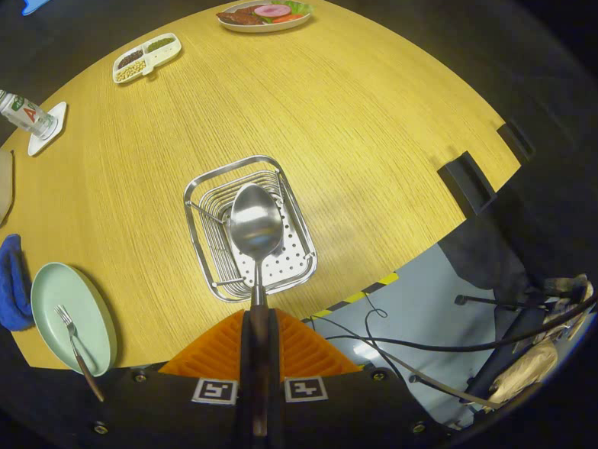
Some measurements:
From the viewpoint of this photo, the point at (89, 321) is 8.9 in away.
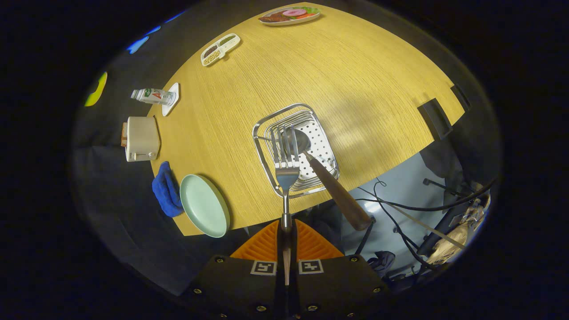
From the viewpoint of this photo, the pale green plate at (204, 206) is 13.5 in away.
